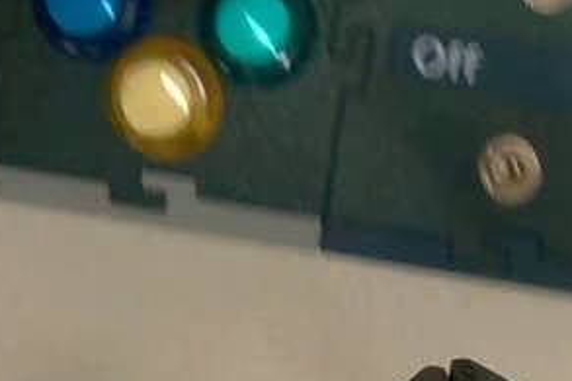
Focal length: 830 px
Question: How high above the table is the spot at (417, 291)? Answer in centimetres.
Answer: 0.0

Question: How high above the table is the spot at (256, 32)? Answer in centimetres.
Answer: 9.4

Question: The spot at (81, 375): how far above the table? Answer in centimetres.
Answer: 0.0

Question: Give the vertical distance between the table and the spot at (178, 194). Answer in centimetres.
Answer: 8.4

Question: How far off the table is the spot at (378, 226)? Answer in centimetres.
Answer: 8.4

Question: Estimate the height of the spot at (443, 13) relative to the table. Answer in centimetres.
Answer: 8.4

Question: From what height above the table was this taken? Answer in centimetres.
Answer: 32.1

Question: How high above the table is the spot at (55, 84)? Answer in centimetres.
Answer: 8.4

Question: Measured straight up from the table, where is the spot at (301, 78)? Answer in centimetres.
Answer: 8.4

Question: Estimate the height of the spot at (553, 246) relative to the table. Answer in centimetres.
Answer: 8.5

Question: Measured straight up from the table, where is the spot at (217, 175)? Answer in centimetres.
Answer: 8.4

